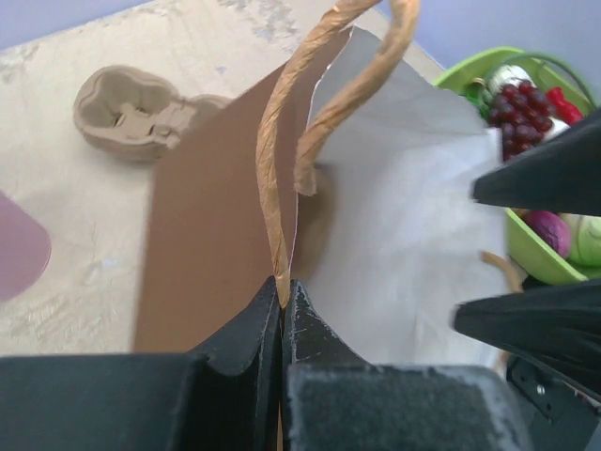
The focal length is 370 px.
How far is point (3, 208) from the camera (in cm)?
32.4
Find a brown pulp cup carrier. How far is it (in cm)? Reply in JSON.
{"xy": [132, 115], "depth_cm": 45.9}
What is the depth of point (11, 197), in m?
0.424
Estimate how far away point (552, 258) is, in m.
0.432
